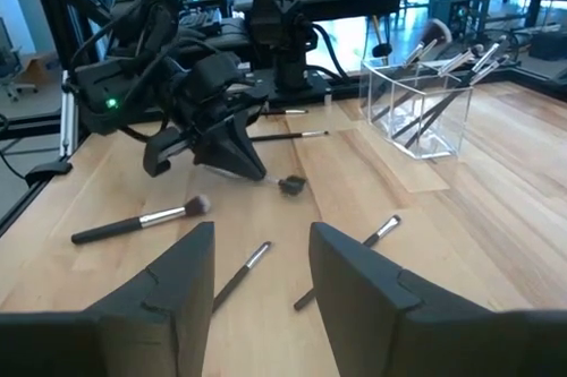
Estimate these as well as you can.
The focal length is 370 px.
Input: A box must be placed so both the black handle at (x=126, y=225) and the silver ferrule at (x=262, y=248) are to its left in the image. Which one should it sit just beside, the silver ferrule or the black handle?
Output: the silver ferrule
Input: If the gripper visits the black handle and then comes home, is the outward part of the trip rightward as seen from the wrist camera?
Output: no
